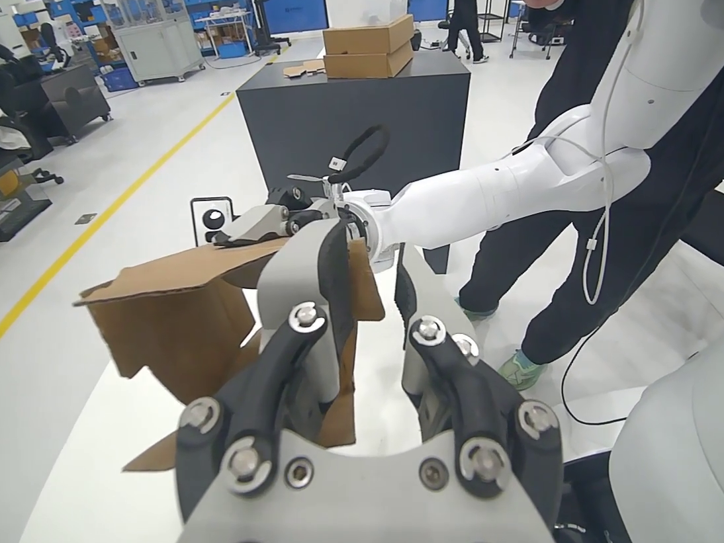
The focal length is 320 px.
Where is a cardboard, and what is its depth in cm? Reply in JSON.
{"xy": [382, 38], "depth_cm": 87.5}
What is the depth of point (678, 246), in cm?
157.7
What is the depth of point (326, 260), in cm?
10.9
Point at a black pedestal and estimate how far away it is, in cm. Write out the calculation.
Position in the image: (302, 123)
Endpoints: (250, 135), (464, 119)
Span in pixels = sqrt((464 - 250)**2 + (135 - 119)**2) = 215 px
Actual span ~ 71.1 cm
Depth = focal length * actual span / span in pixels = 320 * 71.1 / 215 = 105.8 cm
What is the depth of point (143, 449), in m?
0.44
